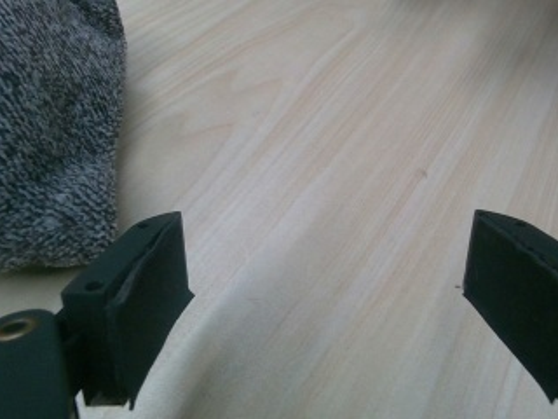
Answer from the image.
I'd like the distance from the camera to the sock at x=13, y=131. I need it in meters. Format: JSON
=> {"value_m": 0.116}
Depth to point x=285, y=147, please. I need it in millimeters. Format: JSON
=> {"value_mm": 178}
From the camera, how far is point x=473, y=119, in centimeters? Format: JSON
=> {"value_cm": 20.4}
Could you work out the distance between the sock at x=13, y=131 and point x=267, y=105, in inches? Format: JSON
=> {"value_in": 4.3}
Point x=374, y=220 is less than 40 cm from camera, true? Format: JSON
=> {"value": true}
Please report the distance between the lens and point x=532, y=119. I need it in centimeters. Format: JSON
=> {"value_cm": 21.0}
